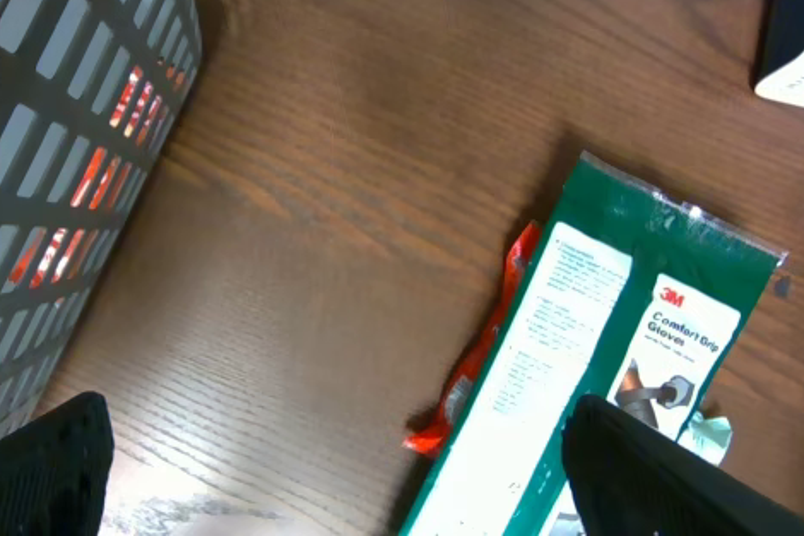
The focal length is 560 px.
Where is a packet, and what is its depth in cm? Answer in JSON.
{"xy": [647, 276], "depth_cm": 32.9}
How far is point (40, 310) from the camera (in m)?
0.251
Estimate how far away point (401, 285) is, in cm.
37.2
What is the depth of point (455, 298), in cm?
37.3
